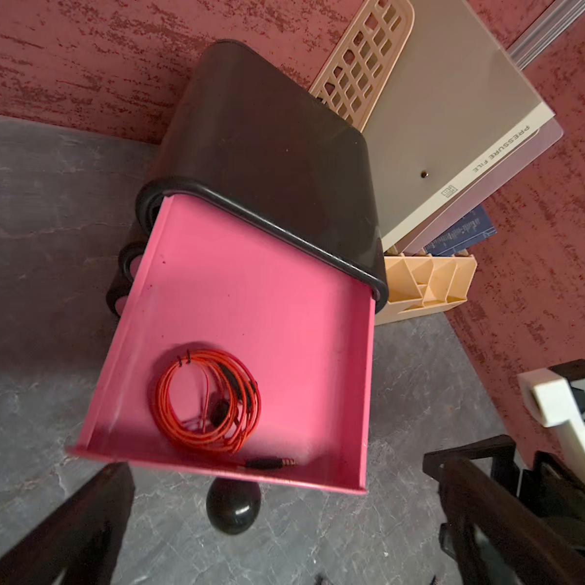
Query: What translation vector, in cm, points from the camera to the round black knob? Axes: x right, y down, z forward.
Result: (-2.9, 10.7, 17.4)
